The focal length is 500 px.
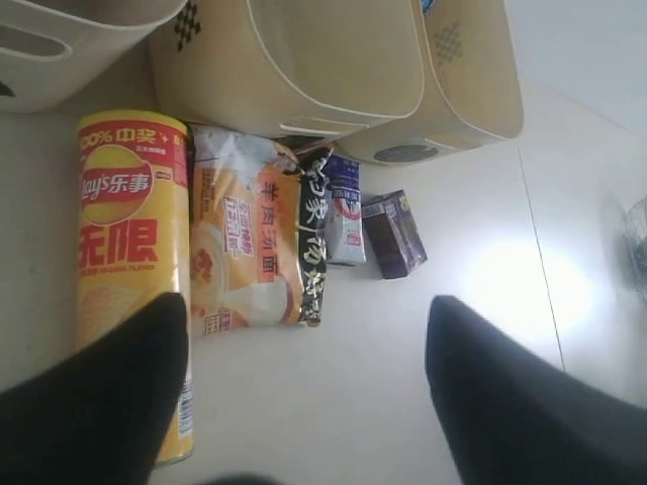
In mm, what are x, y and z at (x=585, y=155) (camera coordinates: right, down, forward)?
(571, -140, 1082)

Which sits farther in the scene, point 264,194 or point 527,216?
point 527,216

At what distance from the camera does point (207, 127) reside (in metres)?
0.358

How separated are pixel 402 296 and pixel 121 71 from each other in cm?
35.8

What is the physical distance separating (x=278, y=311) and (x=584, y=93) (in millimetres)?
938

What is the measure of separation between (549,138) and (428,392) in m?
0.625

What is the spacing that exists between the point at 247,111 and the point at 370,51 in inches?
5.63

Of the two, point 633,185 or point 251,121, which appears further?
point 633,185

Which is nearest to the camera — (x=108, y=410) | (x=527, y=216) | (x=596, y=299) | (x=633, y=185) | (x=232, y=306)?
(x=108, y=410)

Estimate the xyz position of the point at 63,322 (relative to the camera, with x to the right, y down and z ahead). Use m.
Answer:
(-0.163, 0.065, 0.319)

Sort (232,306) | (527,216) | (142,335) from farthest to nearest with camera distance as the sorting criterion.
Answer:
(527,216) → (232,306) → (142,335)

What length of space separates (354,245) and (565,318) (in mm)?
572

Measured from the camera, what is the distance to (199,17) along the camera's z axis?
0.318 meters

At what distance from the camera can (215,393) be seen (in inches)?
14.94

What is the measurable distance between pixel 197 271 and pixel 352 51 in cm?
23.4

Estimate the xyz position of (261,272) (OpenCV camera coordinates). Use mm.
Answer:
(-45, 40, 378)

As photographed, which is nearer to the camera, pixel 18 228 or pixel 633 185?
pixel 18 228

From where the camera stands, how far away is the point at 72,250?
1.092ft

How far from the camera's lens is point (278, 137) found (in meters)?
0.387

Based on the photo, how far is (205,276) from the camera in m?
0.350

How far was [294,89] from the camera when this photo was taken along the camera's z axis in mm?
302

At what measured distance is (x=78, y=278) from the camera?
0.306 metres

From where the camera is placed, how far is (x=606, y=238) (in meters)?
1.076
